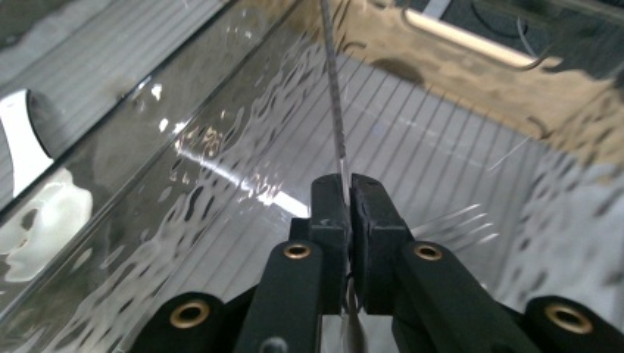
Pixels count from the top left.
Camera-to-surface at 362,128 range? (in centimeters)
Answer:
about 20cm
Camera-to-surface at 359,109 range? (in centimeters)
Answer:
about 21cm
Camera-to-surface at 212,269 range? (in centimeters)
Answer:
about 17cm
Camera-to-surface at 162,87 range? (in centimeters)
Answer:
about 13cm
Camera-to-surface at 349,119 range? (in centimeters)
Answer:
about 21cm
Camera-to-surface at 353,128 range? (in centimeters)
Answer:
about 20cm
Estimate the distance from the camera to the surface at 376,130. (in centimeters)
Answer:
about 20cm
